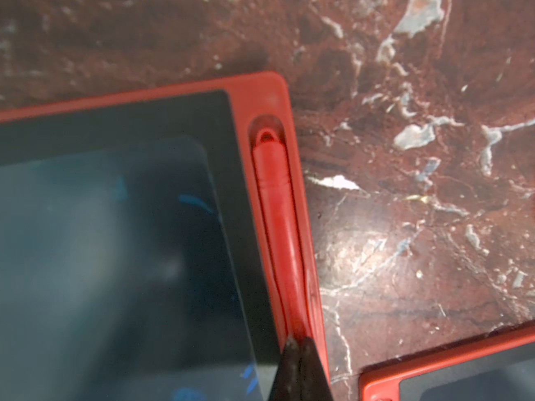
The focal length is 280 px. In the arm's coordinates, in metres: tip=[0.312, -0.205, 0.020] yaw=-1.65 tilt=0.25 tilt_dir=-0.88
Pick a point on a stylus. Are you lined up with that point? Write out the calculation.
Stylus: at (276, 220)
Spot straight below the gripper: (296, 337)
Offset right in the image: about -0.008 m
Offset up in the image: about 0.045 m
Image right, in the arm's axes = (cos(yaw), sin(yaw)) = (cos(-1.65), sin(-1.65)) = (-0.079, -0.997)
Image up, in the arm's axes = (-sin(yaw), cos(yaw)) = (0.997, -0.079)
Move = offset right * image right + offset up * image up = -0.008 * (-0.079, -0.997) + 0.045 * (0.997, -0.079) = (0.045, 0.004) m
Goal = tip + move = (0.312, -0.205) + (0.045, 0.004) = (0.357, -0.201) m
Length of the move = sqrt(0.045^2 + 0.004^2) = 0.045 m
Lined up (within 0.02 m)? 0.045 >= 0.02, so no
